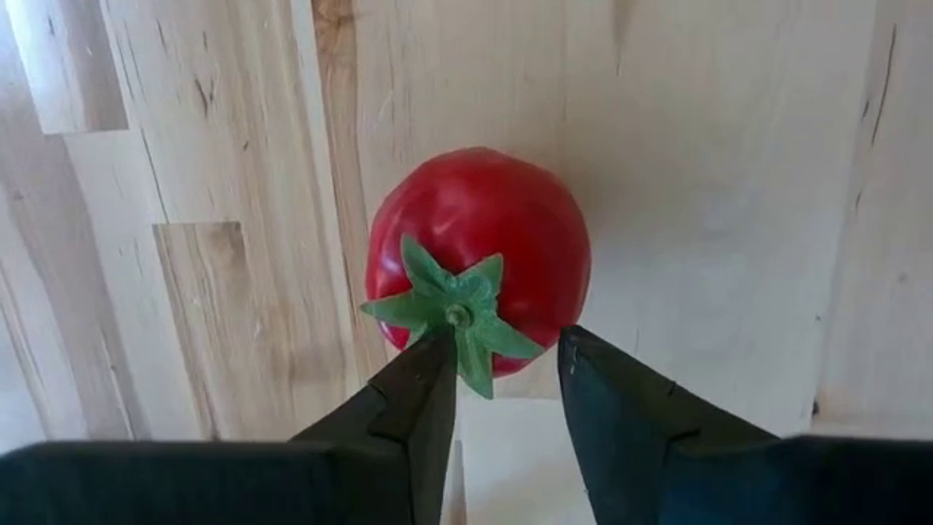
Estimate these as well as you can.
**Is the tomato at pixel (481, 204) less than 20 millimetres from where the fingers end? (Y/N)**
N

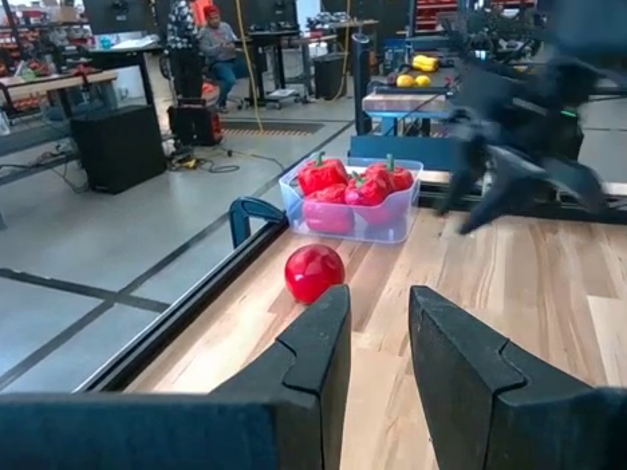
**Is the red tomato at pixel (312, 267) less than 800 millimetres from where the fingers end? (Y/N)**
Y

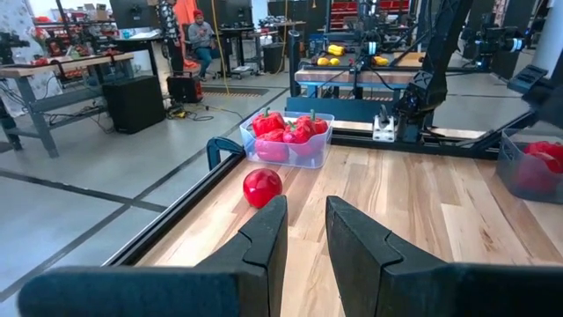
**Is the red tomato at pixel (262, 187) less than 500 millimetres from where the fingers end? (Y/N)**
Y

